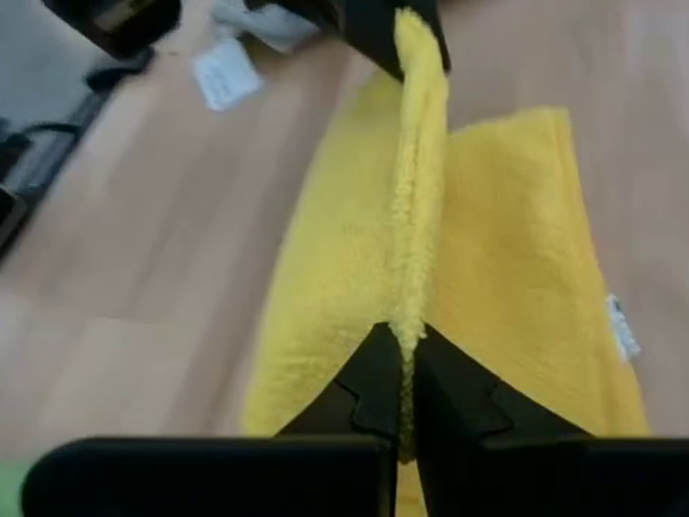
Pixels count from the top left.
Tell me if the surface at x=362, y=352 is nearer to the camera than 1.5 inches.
no

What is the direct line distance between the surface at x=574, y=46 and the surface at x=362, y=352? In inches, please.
roughly 8.2 inches

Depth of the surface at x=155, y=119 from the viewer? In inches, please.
roughly 11.7 inches

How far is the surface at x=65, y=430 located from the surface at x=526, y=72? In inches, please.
roughly 10.4 inches

